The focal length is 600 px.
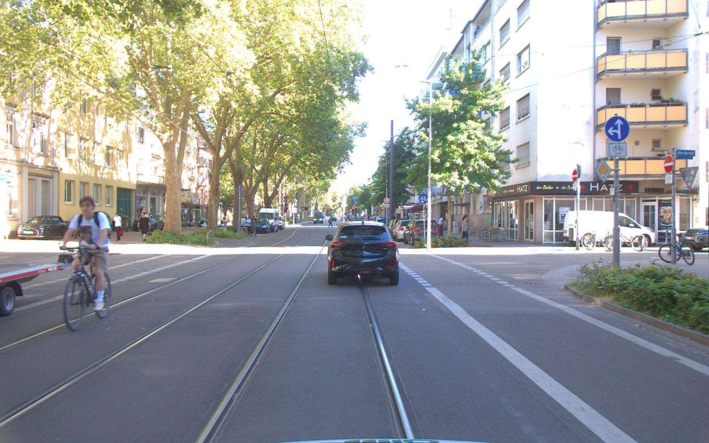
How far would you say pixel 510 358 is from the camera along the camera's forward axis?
22.8ft

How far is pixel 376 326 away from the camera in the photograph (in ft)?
28.7

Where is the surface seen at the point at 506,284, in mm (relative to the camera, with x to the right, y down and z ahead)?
(3543, 1527, 14448)

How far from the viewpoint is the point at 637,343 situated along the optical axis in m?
7.97

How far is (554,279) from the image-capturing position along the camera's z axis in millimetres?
15577

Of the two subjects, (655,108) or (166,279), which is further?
(655,108)

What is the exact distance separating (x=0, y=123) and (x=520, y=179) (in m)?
32.2

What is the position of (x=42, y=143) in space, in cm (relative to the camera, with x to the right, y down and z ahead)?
(-2257, -507, 4233)

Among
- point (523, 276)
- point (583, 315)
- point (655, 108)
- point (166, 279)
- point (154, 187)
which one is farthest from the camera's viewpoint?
point (154, 187)

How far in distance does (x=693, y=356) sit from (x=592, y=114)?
1137 inches

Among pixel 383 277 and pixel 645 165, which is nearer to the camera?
pixel 383 277

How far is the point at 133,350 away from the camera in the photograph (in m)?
6.95

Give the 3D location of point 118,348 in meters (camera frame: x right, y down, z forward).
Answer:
(-2.86, 1.48, 7.07)

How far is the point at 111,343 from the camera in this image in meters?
7.32

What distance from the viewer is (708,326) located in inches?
339

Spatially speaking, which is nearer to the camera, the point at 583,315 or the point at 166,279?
the point at 583,315

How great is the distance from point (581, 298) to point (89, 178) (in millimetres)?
46043

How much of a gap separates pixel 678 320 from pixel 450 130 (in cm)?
2471

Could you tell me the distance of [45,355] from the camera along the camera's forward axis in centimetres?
671

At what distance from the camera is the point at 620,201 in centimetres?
3547

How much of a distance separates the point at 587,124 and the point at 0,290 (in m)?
31.1

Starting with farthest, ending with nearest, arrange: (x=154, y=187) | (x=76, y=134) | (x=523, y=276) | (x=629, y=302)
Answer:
(x=154, y=187) → (x=76, y=134) → (x=523, y=276) → (x=629, y=302)

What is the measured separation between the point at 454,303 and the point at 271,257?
13.8m
